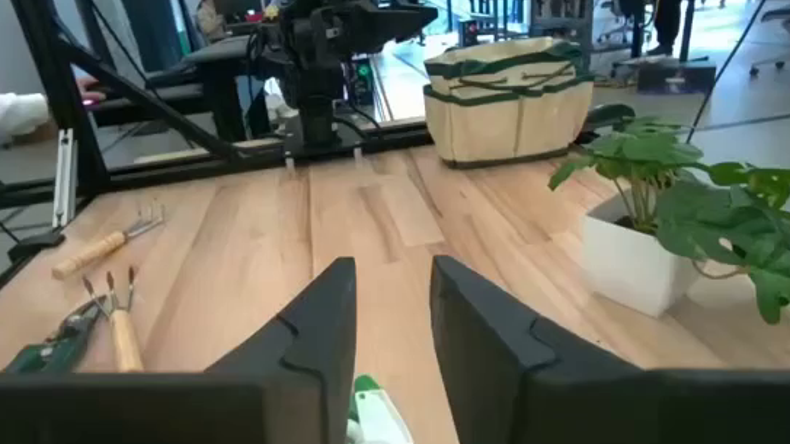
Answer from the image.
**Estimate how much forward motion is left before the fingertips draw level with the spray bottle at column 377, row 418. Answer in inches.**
about 4.3 inches

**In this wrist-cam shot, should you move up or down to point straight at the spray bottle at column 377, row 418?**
down

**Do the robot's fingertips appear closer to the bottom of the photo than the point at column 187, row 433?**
no

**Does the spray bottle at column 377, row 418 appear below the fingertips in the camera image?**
yes

